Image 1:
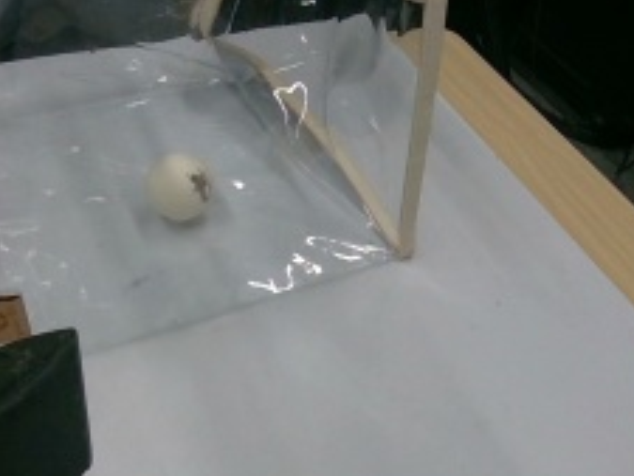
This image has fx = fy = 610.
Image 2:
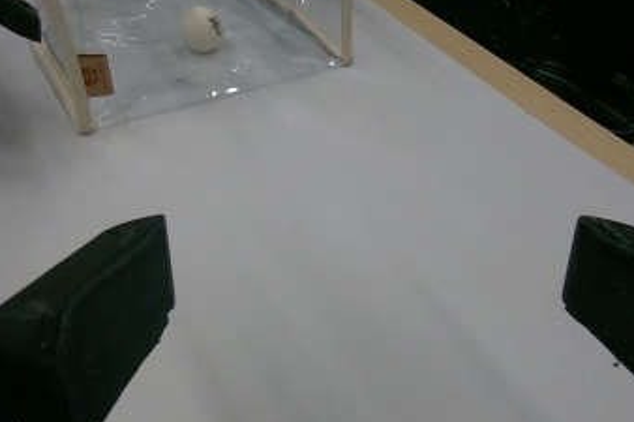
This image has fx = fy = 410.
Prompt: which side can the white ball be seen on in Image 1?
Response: left

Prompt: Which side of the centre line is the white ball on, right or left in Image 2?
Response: left

